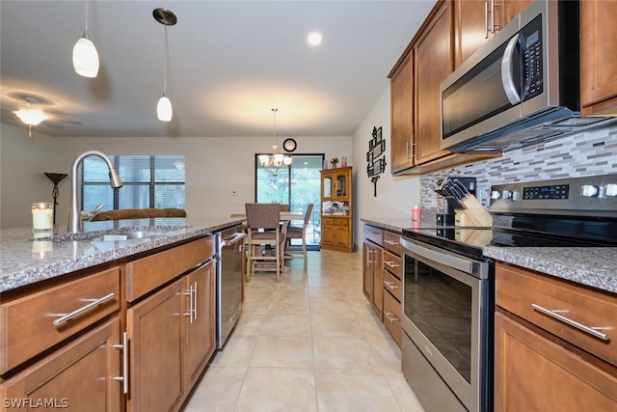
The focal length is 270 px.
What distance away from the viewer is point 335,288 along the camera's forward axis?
10.8ft

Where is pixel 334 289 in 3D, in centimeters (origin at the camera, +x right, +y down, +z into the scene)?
(30, 99, 323)

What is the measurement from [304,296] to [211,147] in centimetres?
493

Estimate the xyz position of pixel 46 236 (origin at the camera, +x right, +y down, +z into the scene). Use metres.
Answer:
(-1.02, 0.12, 1.07)

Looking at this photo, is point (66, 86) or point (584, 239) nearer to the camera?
point (584, 239)

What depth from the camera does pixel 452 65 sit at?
166cm

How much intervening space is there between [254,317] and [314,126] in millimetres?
4318

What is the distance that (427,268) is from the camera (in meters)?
1.30

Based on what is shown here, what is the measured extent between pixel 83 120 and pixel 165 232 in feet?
18.1

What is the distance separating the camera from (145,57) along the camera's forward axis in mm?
3062

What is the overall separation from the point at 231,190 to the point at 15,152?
4.47m

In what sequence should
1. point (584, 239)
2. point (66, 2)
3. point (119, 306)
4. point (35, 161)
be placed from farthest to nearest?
1. point (35, 161)
2. point (66, 2)
3. point (584, 239)
4. point (119, 306)

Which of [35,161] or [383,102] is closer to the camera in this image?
[383,102]

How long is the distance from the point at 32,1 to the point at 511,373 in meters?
3.80

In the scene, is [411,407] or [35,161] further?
[35,161]

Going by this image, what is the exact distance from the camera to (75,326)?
676 millimetres

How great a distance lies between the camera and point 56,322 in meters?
0.61

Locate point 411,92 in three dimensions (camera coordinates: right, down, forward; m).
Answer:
(0.85, -0.94, 2.26)

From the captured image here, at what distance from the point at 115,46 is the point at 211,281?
2.81m

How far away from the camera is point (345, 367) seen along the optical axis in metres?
1.71

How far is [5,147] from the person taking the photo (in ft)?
18.2

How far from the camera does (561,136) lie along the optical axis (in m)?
1.27

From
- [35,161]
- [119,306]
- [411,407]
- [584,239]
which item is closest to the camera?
[119,306]
